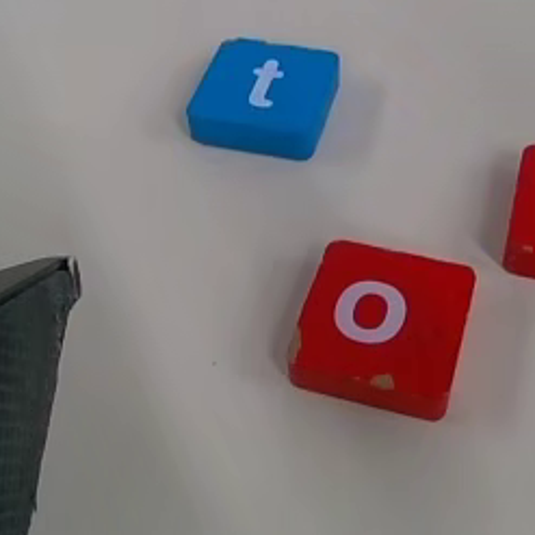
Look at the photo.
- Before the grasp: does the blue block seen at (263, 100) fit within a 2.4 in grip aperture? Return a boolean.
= true
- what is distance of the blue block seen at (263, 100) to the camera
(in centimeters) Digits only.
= 20.1
